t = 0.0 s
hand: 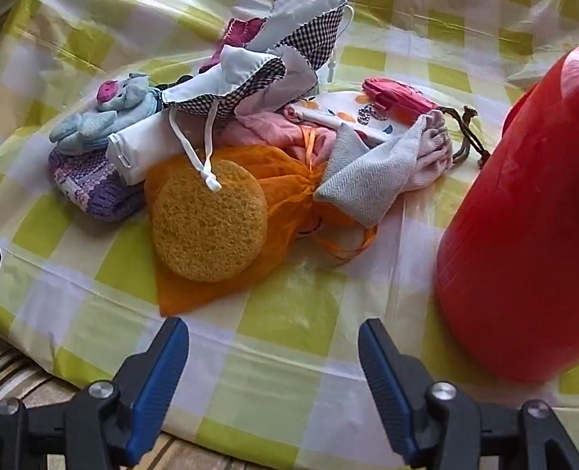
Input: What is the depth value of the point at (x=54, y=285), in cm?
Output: Roughly 21.5 cm
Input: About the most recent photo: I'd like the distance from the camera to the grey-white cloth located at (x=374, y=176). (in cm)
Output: Roughly 19.4 cm
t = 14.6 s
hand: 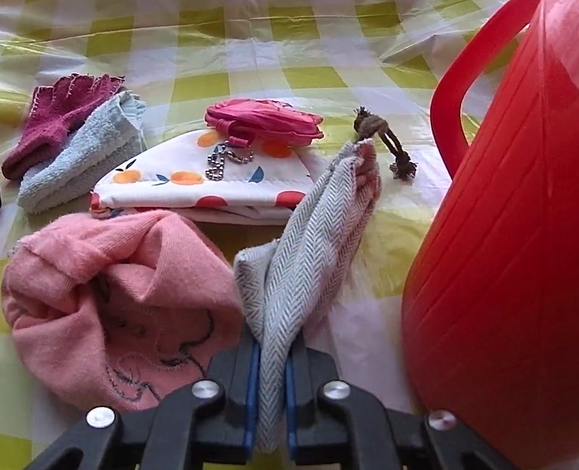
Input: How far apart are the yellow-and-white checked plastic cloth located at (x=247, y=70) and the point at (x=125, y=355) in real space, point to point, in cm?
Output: Roughly 30.2 cm
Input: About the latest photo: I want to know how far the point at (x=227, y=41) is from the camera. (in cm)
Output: Roughly 35.2 cm
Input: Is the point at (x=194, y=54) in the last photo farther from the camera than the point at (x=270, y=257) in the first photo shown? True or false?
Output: True
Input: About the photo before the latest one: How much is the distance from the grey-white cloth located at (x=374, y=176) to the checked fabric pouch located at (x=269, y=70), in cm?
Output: Roughly 10.0 cm
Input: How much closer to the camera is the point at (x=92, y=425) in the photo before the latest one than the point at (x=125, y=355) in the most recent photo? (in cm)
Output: 6.9 cm
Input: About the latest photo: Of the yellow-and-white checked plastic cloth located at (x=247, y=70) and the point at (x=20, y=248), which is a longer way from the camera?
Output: The yellow-and-white checked plastic cloth located at (x=247, y=70)
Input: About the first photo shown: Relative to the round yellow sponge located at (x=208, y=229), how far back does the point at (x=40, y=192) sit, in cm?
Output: Roughly 5.6 cm
